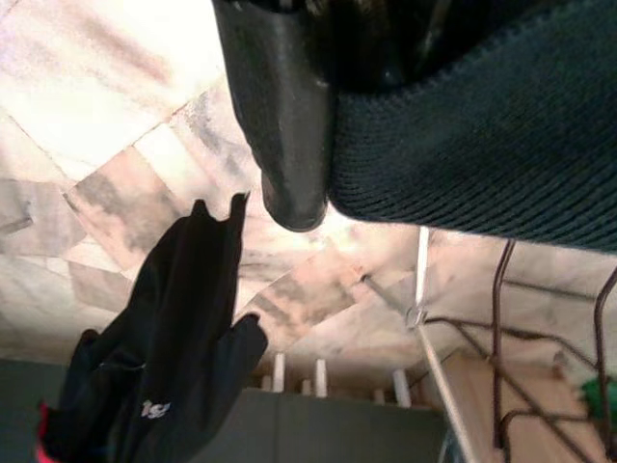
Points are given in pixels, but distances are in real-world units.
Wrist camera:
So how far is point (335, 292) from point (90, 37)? 0.996 metres.
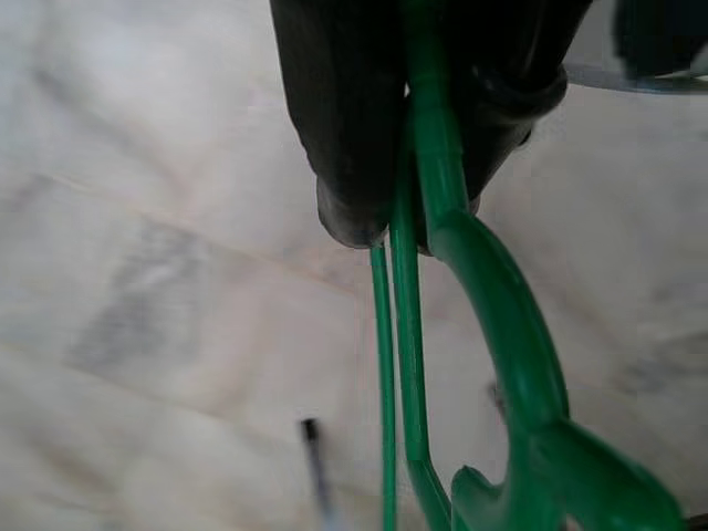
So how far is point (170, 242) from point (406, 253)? 0.596 metres.
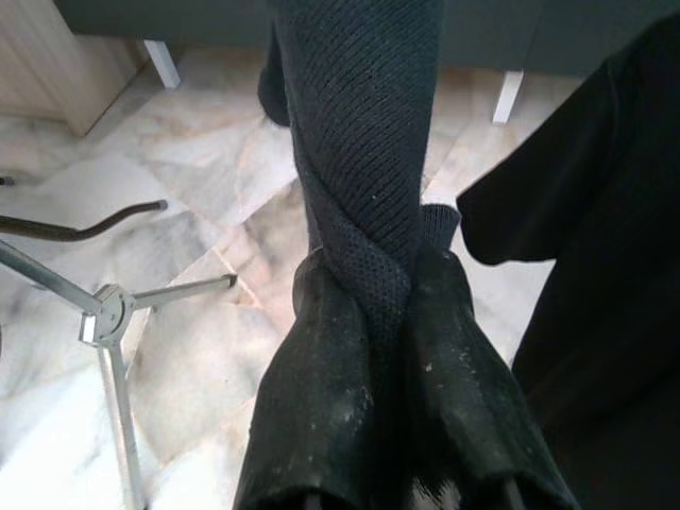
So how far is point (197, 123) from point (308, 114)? 1.212 metres.
